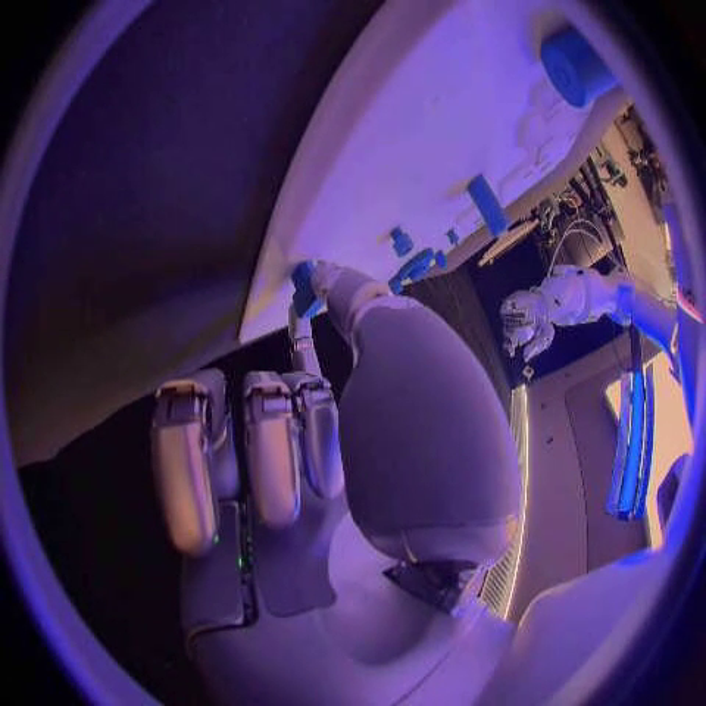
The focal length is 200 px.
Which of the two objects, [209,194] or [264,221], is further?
[264,221]

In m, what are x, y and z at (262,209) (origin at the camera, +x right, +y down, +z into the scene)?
(-0.042, -0.056, 0.082)

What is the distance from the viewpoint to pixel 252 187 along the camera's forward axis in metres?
0.069

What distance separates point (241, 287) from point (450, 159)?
14.4 cm

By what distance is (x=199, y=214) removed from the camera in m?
0.062

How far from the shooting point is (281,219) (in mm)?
86

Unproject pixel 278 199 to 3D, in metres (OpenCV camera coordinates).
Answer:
(-0.033, -0.059, 0.081)

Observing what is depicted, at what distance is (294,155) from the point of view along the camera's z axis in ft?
0.216

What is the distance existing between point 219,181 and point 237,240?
0.033m

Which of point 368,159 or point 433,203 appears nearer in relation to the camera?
point 368,159

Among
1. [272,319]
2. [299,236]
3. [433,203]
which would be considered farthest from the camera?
[272,319]

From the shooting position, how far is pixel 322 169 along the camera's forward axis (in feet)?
0.204

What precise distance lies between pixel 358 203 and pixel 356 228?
0.019 meters

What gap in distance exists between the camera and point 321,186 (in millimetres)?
66

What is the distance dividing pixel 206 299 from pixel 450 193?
0.178m

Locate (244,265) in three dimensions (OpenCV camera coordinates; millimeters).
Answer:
(-63, -43, 107)

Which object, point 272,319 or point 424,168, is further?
point 272,319

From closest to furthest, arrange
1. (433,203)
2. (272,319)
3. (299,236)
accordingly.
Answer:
1. (299,236)
2. (433,203)
3. (272,319)

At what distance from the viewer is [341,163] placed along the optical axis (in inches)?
2.35

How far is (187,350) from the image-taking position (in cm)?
13.7

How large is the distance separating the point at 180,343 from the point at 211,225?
0.313ft

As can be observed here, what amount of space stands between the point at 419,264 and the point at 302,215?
22.2cm

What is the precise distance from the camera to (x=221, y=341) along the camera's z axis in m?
0.165
